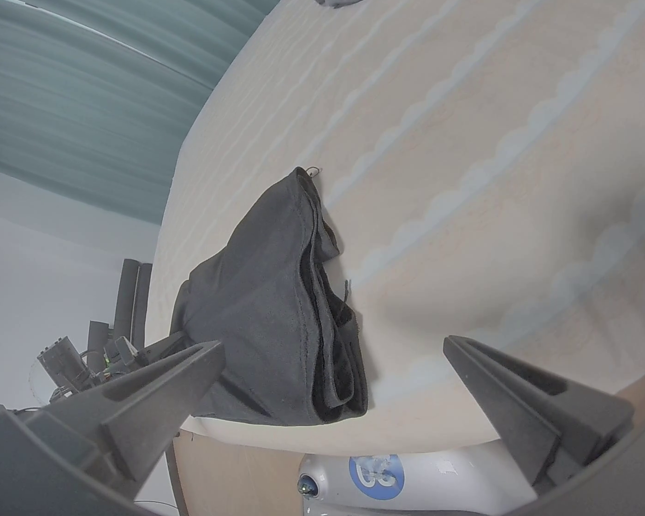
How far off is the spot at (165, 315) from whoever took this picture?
550 millimetres
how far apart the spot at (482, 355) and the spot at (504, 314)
48 millimetres
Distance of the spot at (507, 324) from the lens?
98 millimetres
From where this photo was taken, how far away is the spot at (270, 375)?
192 millimetres
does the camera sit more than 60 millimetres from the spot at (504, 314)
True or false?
True
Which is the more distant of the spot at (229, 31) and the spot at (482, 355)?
The spot at (229, 31)
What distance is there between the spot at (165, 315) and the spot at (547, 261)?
703 millimetres
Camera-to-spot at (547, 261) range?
87 millimetres
